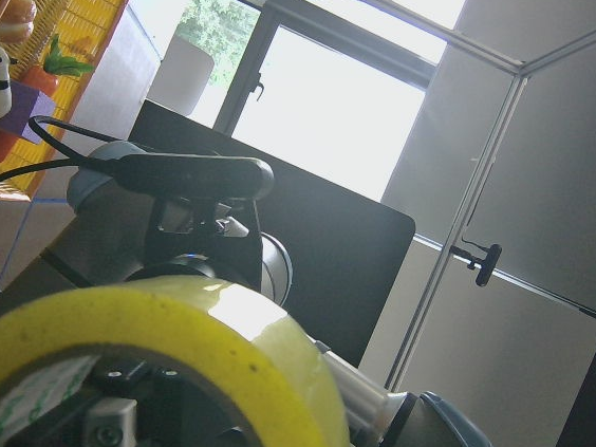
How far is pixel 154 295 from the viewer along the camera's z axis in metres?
0.15

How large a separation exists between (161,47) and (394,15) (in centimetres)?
63.1

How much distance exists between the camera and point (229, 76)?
276.3cm

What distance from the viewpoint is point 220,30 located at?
2752 mm

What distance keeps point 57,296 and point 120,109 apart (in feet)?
3.57

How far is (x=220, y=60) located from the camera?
9.053 ft

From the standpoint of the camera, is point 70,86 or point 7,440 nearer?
point 7,440

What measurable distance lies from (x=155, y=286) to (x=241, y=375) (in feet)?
0.14

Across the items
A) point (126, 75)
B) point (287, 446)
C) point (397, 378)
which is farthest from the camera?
point (397, 378)

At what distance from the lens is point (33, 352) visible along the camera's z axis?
152 millimetres

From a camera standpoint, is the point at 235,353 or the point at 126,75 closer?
the point at 235,353

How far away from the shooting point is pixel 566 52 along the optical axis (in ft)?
3.88

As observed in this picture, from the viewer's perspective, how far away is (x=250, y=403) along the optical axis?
0.467 ft

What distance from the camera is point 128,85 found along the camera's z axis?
3.696 ft

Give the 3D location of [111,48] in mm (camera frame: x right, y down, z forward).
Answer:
(-358, -337, 940)

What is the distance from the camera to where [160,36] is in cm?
120.3

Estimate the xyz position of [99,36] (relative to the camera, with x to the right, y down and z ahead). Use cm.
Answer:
(-29.8, -28.2, 73.6)

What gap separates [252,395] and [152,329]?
36 mm

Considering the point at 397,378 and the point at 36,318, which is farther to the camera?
the point at 397,378

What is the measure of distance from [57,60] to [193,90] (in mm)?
1824

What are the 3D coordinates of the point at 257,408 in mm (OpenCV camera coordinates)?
(-12, 53, 142)

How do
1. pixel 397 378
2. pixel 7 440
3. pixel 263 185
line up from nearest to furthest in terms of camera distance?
pixel 7 440, pixel 263 185, pixel 397 378

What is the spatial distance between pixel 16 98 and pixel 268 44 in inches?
91.55
